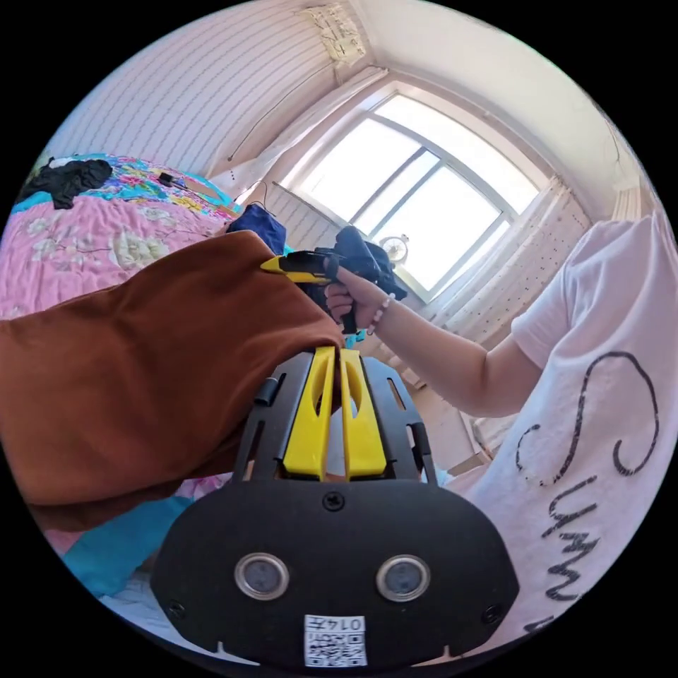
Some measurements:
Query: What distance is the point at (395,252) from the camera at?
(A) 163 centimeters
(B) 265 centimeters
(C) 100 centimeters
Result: A
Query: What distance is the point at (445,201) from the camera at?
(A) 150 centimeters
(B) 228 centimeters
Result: A
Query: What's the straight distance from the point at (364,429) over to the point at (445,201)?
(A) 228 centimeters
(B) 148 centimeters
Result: A
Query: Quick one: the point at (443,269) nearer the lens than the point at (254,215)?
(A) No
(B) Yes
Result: A
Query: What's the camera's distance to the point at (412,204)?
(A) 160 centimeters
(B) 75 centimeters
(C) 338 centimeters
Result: A
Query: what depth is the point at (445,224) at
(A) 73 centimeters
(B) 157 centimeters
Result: B
